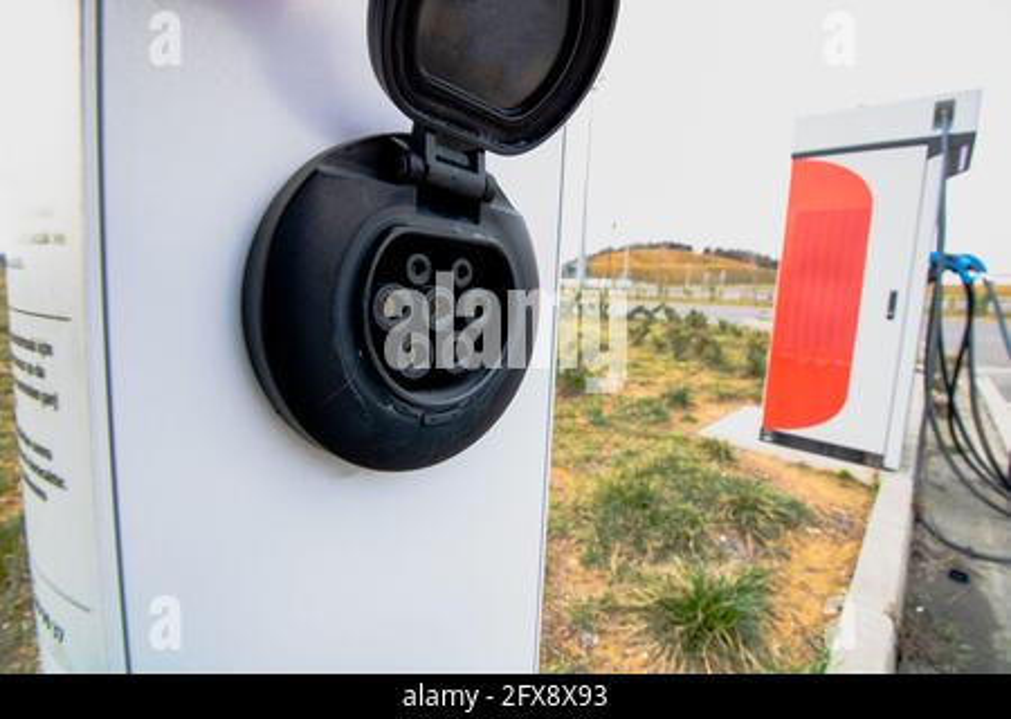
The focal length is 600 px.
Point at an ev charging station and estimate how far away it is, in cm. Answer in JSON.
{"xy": [861, 272], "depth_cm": 329.5}
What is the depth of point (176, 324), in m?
0.880
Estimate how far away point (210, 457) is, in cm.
90.9
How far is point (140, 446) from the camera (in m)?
0.875
